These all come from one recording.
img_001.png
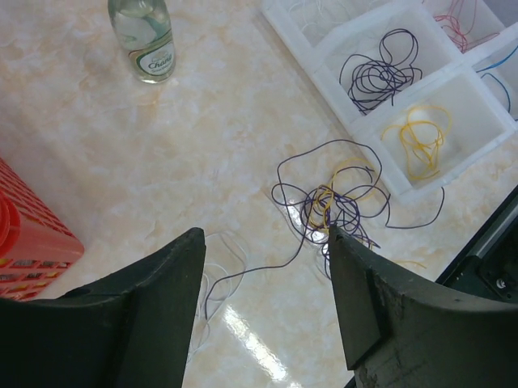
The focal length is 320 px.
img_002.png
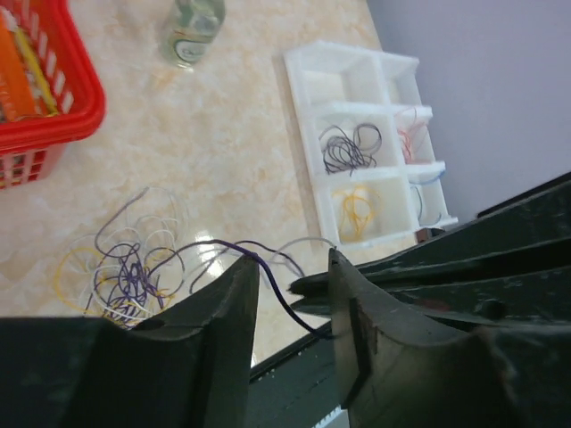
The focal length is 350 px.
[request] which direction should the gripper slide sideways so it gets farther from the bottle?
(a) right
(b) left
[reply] a
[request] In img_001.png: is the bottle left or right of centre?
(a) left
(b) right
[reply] a
